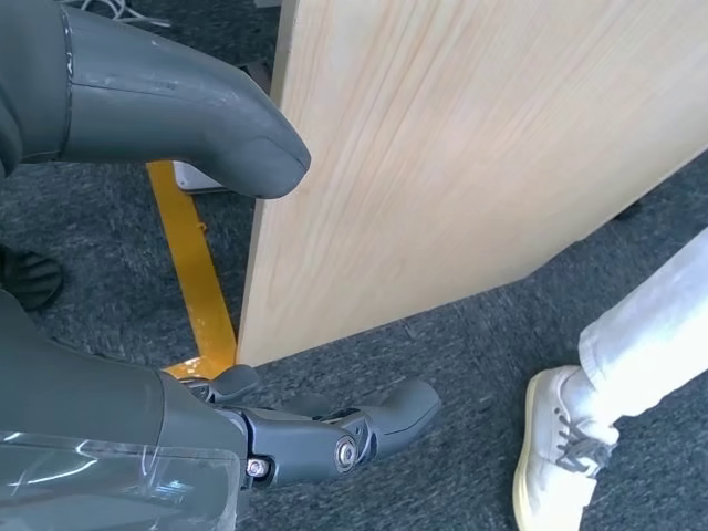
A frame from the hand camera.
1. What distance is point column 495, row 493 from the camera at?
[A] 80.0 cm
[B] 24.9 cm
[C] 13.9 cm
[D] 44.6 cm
A
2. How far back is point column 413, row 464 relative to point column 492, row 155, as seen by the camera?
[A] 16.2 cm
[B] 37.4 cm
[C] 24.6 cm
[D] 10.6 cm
B
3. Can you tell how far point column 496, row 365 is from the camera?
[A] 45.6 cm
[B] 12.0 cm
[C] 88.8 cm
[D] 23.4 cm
C
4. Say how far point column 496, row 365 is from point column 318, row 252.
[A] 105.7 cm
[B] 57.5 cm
B
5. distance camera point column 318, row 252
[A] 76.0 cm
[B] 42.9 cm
B
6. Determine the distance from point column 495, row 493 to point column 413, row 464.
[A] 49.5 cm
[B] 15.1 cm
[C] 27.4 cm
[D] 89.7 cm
B
